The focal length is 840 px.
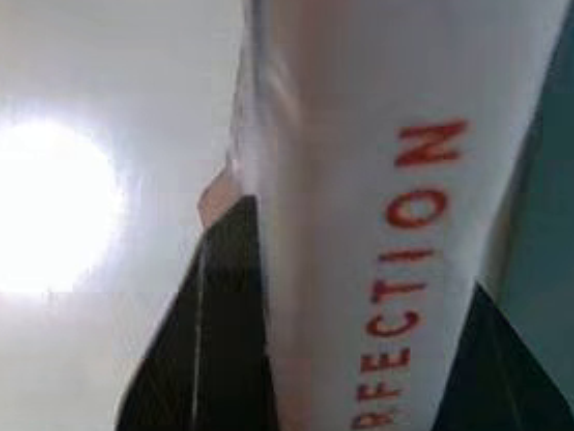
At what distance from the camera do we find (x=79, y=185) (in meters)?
0.643

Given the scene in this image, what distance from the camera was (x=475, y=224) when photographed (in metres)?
0.057

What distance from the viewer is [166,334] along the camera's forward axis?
7.8 cm

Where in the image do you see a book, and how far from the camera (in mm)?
(400, 42), 51 mm

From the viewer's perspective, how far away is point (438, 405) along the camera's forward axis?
0.232 feet

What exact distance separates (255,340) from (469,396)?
0.75 inches

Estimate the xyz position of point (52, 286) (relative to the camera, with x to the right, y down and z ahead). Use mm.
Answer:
(-193, 58, 690)

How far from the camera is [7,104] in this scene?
585 millimetres

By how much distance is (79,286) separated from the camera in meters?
0.694

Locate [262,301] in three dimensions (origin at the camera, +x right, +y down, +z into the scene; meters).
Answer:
(-0.002, 0.008, 0.077)

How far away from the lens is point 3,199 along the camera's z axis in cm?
63.4

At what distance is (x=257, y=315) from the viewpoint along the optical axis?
0.077 m

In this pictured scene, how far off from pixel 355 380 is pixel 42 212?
0.617 metres
